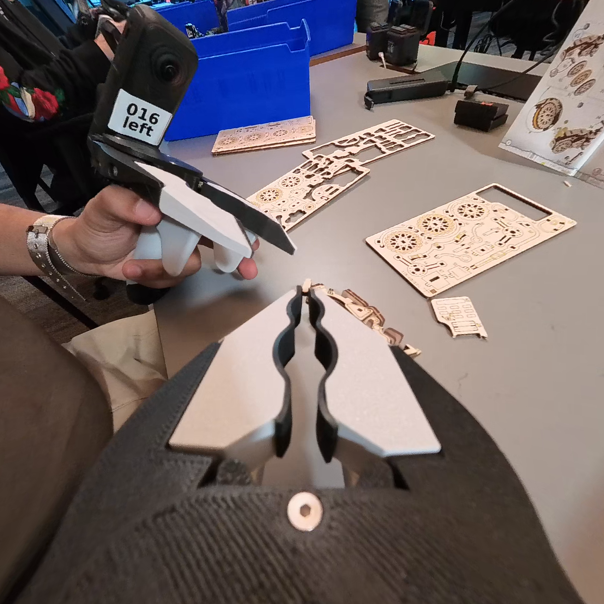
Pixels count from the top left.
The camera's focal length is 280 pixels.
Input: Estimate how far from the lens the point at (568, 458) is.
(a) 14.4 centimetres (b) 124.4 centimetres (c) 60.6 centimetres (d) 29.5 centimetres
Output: (a) 14.4 centimetres
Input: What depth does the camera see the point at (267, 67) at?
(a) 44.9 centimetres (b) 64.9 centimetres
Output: (a) 44.9 centimetres
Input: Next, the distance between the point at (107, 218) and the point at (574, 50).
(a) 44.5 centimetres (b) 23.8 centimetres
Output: (a) 44.5 centimetres
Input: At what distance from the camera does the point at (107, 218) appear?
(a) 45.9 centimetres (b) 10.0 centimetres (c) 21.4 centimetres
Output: (c) 21.4 centimetres
